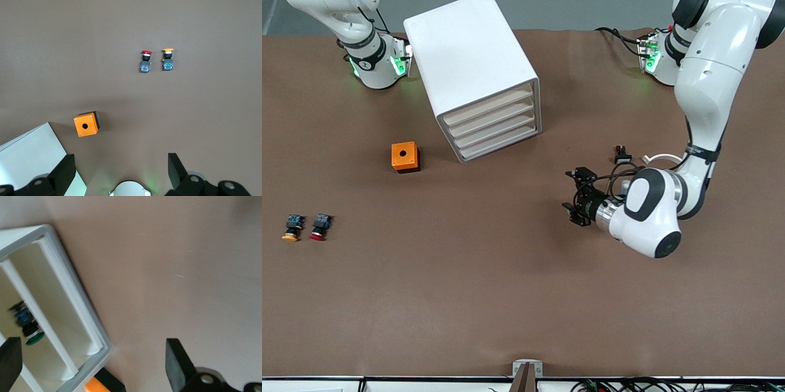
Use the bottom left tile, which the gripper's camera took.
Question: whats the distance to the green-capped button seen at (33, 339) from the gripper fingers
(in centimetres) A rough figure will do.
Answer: 32 cm

